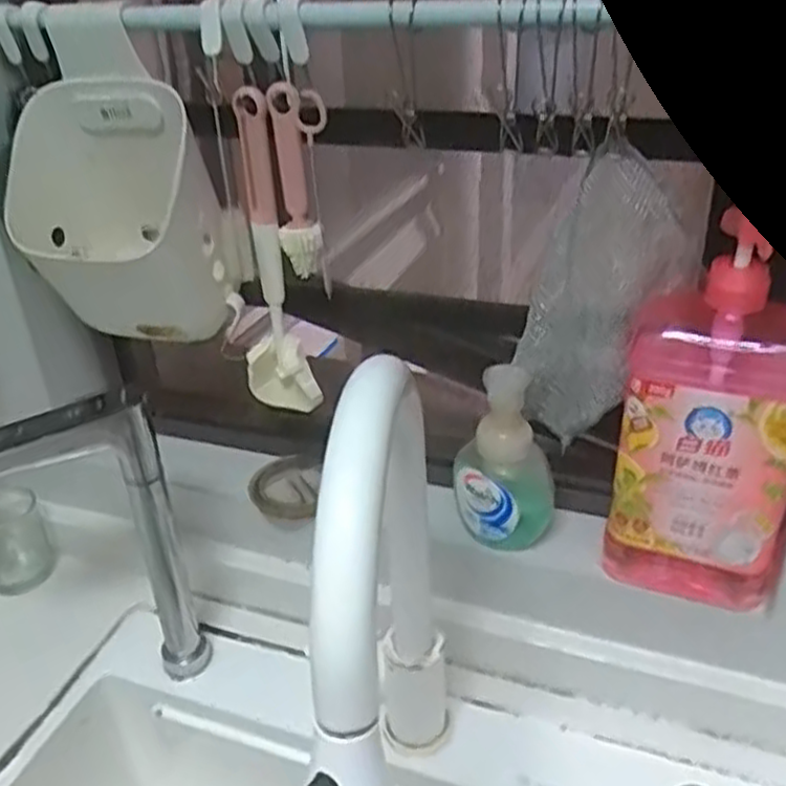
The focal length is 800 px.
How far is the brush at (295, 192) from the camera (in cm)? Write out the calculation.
Edges: (276, 82), (307, 279)
Real size across the view ≈ 14.4 cm
Apparent size = sqrt((307 - 276)^2 + (279 - 82)^2) = 199 px
Depth = focal length * real size / apparent size = 800 * 14.4 / 199 = 57.9 cm
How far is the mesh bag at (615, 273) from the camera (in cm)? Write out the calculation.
Edges: (657, 178), (536, 421)
Real size across the view ≈ 18.7 cm
Apparent size = sqrt((657 - 536)^2 + (421 - 178)^2) = 271 px
Depth = focal length * real size / apparent size = 800 * 18.7 / 271 = 55.2 cm
